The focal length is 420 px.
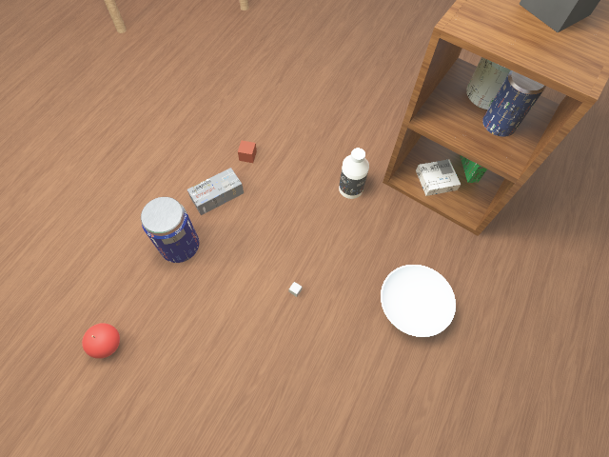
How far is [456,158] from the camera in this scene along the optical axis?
1073 millimetres

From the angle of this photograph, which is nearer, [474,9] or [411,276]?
[474,9]

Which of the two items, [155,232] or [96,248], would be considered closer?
[155,232]

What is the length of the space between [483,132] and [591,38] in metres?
0.23

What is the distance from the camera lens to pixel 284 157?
1.08 meters

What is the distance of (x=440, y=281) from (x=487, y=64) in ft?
1.43

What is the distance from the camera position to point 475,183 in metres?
1.04

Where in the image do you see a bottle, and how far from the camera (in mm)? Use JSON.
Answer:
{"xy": [354, 174], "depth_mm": 941}

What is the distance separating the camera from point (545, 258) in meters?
0.97

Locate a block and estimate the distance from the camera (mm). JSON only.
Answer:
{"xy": [246, 151], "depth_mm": 1041}

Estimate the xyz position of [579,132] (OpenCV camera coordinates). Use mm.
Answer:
(737, -256, 1135)

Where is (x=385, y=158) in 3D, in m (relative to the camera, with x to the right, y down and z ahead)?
(0.208, -0.179, 1.085)

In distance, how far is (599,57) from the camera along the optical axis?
25.06 inches

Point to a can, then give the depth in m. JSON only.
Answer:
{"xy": [511, 104], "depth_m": 0.760}

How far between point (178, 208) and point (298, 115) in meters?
0.47

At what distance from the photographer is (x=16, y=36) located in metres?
1.26

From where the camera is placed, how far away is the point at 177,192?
40.43 inches

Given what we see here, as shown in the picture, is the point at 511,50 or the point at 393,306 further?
the point at 393,306

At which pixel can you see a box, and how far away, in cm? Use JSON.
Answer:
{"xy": [438, 177], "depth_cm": 101.2}

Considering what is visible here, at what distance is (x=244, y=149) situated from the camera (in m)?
1.04

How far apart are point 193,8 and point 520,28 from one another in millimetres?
1031
